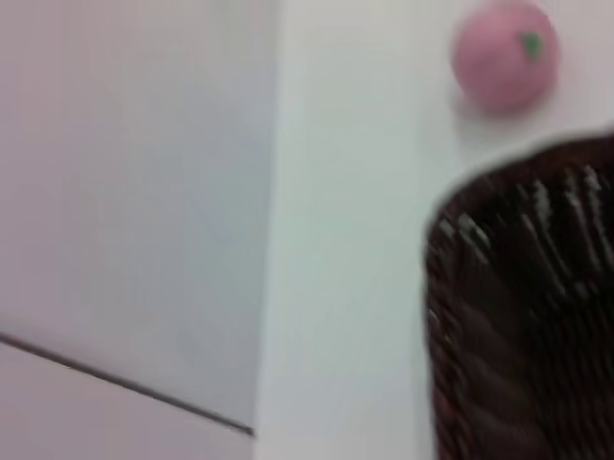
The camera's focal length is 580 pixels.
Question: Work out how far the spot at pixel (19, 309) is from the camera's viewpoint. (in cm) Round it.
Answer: 27

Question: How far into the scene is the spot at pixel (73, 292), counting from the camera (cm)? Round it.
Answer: 30

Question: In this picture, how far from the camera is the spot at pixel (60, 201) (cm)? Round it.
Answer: 31

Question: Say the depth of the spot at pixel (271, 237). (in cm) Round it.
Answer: 46

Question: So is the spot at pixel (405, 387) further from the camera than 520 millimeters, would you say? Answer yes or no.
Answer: No.

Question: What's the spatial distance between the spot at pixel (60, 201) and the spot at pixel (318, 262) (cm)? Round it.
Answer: 19

